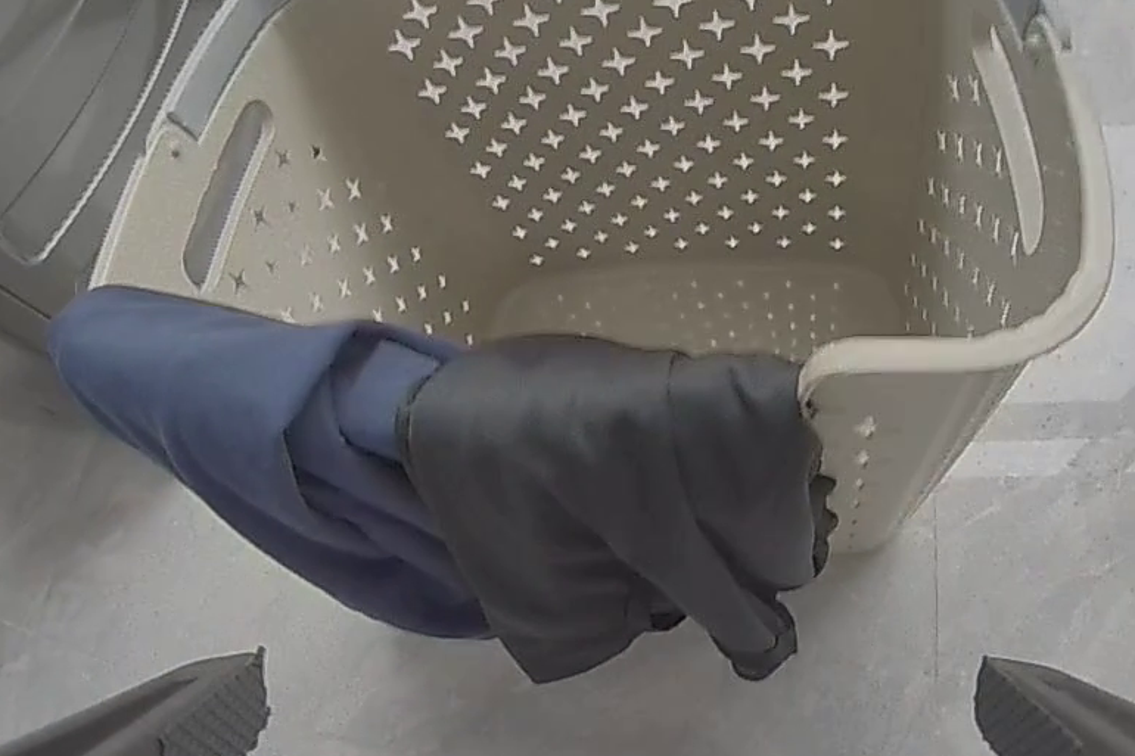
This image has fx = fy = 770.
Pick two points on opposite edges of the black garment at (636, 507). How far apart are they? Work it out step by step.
Real size ≈ 13.7 cm
Edge pixels: (429, 511), (824, 505)
Size in the image = √((824 - 429)² + (511 - 505)²) = 395 px
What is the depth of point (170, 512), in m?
0.649
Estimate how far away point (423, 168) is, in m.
0.512
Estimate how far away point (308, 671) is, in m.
0.541
